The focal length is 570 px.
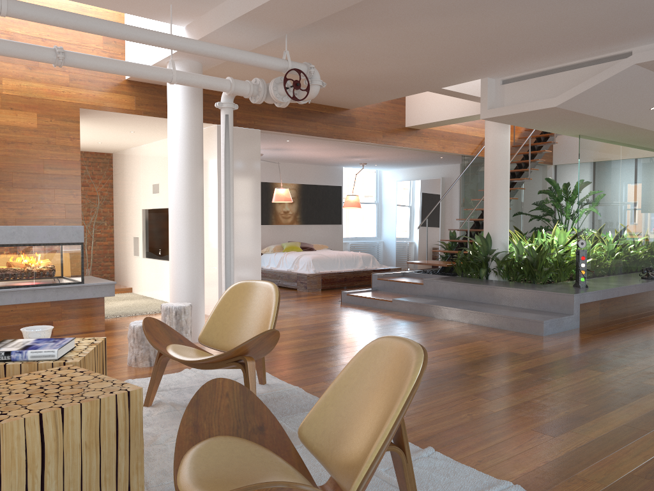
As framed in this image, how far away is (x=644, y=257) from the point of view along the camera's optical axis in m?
8.70

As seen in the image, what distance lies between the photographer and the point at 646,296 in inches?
310

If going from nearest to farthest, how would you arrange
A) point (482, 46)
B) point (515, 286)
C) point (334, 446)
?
1. point (334, 446)
2. point (482, 46)
3. point (515, 286)

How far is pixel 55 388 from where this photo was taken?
6.93 feet

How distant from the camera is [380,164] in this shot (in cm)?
1200

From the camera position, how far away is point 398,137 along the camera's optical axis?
28.0ft

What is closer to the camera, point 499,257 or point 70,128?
point 70,128

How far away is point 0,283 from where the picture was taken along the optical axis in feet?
17.3

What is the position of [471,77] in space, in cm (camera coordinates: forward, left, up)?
(615, -157, 183)

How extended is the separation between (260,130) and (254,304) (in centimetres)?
370

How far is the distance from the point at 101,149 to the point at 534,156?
23.7 ft

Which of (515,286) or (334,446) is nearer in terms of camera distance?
(334,446)

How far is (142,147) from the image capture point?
27.5ft

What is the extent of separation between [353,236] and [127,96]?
783 centimetres

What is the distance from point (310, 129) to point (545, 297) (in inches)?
141

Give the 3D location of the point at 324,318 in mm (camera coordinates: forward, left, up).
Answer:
(6660, 26, -860)

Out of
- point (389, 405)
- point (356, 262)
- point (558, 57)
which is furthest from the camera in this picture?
point (356, 262)

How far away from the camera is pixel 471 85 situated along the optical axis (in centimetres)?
702

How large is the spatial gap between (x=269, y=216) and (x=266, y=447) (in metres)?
9.49

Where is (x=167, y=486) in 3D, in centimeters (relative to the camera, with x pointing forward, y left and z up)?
(241, 68, -103)

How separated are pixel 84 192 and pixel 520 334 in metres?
7.01

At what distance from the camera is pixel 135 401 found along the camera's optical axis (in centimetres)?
209

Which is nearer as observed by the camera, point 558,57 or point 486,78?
point 558,57
